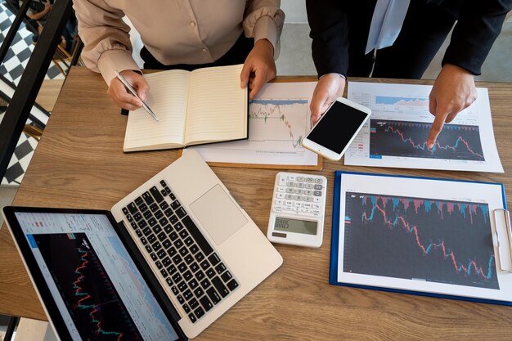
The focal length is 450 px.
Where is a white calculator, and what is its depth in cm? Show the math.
Location: (298, 209)
Edges: (294, 244), (302, 174)
Apparent size = sqrt((302 - 294)^2 + (244 - 174)^2) = 70 px
Real size ≈ 12.5 cm
Distance = focal length * real size / apparent size = 450 * 12.5 / 70 = 80.4 cm
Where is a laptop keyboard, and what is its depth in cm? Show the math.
Location: (180, 250)
Edges: (142, 195), (216, 304)
Apparent size = sqrt((216 - 142)^2 + (304 - 195)^2) = 132 px
Real size ≈ 23.2 cm
Distance = focal length * real size / apparent size = 450 * 23.2 / 132 = 79.1 cm
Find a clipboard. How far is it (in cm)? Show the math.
Location: (417, 238)
Edges: (334, 220), (510, 257)
Apparent size = sqrt((510 - 334)^2 + (257 - 220)^2) = 180 px
Real size ≈ 30.6 cm
Distance = focal length * real size / apparent size = 450 * 30.6 / 180 = 76.5 cm
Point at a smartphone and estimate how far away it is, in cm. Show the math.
Location: (336, 128)
Edges: (314, 151), (360, 105)
Apparent size = sqrt((360 - 314)^2 + (151 - 105)^2) = 65 px
Real size ≈ 12.2 cm
Distance = focal length * real size / apparent size = 450 * 12.2 / 65 = 84.5 cm
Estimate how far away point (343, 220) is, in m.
0.80
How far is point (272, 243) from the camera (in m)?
0.80
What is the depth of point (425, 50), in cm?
101.9
